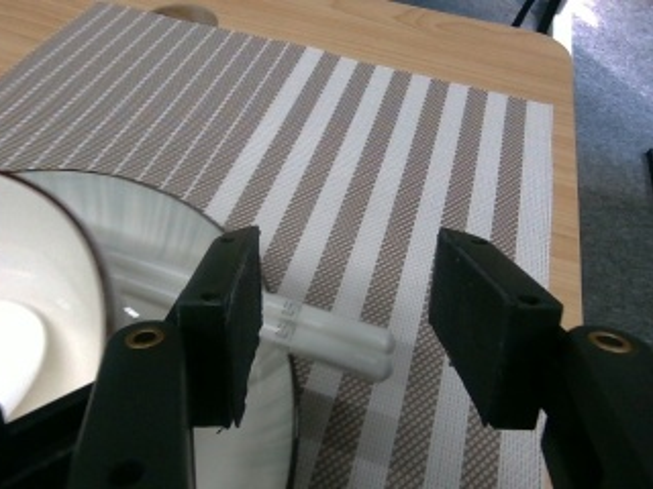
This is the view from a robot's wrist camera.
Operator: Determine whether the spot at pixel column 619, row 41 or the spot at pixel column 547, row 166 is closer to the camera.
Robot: the spot at pixel column 547, row 166
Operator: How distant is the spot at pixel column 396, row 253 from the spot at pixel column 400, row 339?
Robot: 3.9 centimeters
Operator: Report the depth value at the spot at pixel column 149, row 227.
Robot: 16.1 centimeters
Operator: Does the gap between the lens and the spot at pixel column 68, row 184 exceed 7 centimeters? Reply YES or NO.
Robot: YES
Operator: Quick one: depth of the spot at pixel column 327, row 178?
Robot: 21.4 centimeters
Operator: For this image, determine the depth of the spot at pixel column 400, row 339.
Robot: 17.0 centimeters
